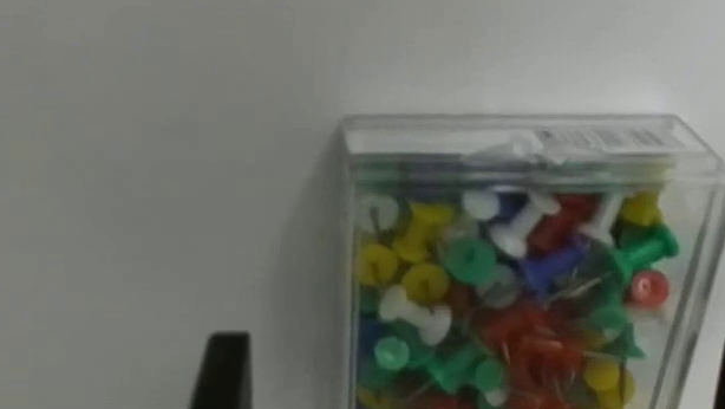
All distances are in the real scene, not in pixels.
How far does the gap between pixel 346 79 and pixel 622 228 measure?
0.06 m

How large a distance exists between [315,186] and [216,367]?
5.1cm

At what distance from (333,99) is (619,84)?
5.5 centimetres

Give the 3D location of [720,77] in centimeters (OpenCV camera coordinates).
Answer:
(6.9, -2.4, 17.2)

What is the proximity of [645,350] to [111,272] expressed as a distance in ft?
0.37

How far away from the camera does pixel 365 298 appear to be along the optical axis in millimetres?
168

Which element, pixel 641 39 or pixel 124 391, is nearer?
pixel 641 39

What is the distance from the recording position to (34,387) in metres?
0.20

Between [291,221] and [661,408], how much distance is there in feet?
0.30

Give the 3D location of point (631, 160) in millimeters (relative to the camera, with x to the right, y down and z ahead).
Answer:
(49, -8, 163)

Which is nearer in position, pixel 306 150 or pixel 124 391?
pixel 306 150

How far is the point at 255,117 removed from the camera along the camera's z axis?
16.8 cm

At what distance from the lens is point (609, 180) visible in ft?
0.53

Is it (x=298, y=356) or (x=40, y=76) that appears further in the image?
(x=298, y=356)

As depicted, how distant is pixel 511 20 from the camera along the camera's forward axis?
16.4 centimetres

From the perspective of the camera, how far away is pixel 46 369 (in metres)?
0.19

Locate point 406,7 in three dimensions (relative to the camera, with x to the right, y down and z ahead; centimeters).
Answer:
(0.8, -3.5, 16.1)

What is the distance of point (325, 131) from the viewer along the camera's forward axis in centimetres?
17.1

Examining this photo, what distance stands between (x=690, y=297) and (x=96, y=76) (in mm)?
125

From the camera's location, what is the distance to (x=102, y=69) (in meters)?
0.16

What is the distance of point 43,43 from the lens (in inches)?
6.21
